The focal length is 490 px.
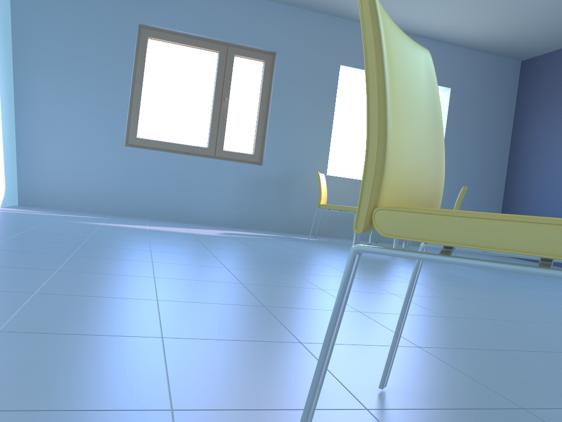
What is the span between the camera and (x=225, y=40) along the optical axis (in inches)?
205

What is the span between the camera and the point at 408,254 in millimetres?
625

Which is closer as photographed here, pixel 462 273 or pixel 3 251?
pixel 3 251

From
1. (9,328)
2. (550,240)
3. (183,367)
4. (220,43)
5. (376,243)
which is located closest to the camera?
(550,240)

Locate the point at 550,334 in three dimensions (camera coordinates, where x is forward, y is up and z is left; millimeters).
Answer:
(1757, -445, -974)

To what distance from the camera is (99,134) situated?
193 inches

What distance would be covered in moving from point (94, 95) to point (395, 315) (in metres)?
4.16

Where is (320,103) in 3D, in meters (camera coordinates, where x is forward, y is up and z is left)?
(5.53, 1.23, -0.45)

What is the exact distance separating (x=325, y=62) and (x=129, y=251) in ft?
12.4

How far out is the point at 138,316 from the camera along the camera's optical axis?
132cm

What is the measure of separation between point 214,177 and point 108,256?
302 centimetres

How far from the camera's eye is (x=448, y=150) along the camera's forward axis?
19.8 ft

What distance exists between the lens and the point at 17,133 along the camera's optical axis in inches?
185

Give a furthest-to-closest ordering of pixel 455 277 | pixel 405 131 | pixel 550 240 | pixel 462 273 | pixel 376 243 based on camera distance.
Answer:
pixel 376 243
pixel 462 273
pixel 455 277
pixel 405 131
pixel 550 240

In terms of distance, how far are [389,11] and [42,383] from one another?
17.2ft

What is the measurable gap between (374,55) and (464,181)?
19.2ft

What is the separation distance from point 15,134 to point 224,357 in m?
4.49

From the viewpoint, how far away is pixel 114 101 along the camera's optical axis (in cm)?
493

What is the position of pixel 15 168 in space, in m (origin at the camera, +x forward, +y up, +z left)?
(4.65, 0.40, 2.54)

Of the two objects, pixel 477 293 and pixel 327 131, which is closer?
pixel 477 293

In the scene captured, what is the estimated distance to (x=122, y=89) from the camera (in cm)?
494

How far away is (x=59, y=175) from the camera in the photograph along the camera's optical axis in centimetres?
482

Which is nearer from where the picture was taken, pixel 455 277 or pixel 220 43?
pixel 455 277
